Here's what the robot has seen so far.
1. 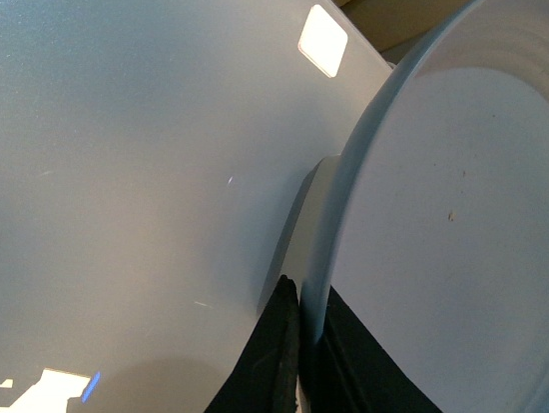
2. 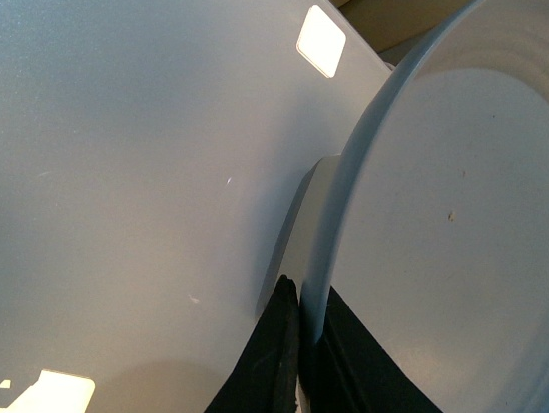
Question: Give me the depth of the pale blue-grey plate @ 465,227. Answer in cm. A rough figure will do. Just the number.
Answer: 15

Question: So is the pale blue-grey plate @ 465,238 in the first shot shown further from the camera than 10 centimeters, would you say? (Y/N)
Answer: Y.

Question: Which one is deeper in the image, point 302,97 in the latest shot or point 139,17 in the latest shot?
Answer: point 302,97 in the latest shot

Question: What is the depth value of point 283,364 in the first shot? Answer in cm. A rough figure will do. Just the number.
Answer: 7

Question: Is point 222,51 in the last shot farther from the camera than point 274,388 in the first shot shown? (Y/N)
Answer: Y.

